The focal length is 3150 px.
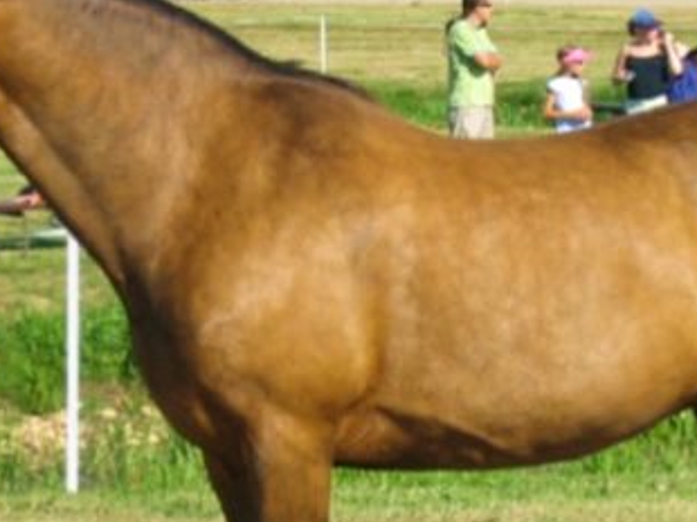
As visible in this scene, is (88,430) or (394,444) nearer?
(394,444)

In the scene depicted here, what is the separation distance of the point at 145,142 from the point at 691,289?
1467 mm

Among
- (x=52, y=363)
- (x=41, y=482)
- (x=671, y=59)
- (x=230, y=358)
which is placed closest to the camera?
(x=230, y=358)

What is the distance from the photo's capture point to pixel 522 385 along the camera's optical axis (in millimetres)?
8109

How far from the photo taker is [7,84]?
820 centimetres

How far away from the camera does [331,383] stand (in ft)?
25.9

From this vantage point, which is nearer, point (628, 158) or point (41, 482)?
point (628, 158)

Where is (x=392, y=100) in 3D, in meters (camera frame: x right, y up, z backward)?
(0.44, 1.60, -31.50)

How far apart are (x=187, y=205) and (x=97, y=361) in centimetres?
1029

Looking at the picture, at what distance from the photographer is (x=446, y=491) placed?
48.0 feet

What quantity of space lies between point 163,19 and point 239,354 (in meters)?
1.00

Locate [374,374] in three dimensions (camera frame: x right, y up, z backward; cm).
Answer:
(7, -29, -800)

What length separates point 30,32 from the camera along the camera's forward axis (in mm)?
8190

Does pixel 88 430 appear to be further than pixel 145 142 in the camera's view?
Yes

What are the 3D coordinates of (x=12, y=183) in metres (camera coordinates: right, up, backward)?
(-2.89, 0.67, -27.16)

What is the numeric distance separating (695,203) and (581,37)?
3341 cm

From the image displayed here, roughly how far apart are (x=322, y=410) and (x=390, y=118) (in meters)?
0.90

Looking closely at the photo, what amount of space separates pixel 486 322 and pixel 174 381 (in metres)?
0.82

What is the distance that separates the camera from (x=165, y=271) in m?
8.03

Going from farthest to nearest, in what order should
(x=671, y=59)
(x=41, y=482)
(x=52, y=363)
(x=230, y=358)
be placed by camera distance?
(x=671, y=59), (x=52, y=363), (x=41, y=482), (x=230, y=358)

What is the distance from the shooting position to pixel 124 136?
8157mm

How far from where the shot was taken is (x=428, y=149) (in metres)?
8.30

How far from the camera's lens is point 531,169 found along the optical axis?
831 centimetres
